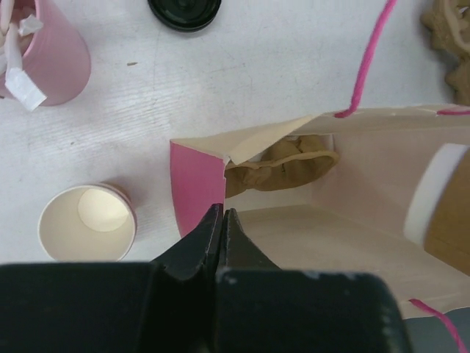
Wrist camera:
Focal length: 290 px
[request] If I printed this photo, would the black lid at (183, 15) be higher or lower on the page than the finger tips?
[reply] In the photo, the black lid at (183, 15) appears higher than the finger tips.
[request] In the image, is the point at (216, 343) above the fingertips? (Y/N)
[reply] N.
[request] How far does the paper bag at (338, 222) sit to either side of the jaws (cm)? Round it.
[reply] Should be 13 cm to the right.
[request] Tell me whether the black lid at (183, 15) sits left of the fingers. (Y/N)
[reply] Y
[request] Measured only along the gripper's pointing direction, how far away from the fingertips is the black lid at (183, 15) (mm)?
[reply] Around 292 mm to go.
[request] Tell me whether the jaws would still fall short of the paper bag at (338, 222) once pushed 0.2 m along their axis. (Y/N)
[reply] N
